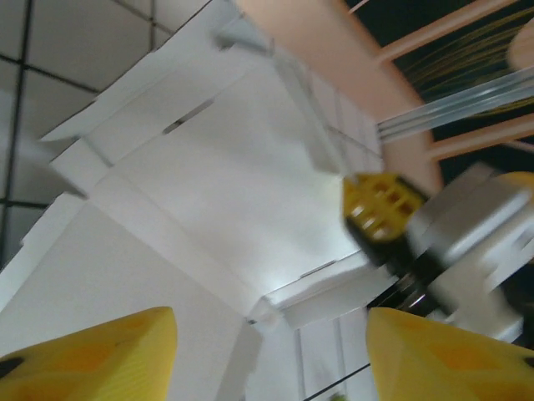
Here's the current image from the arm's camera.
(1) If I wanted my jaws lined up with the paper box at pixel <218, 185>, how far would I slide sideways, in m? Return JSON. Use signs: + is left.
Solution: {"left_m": 0.039}
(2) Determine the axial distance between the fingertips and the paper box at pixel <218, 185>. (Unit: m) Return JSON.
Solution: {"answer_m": 0.163}
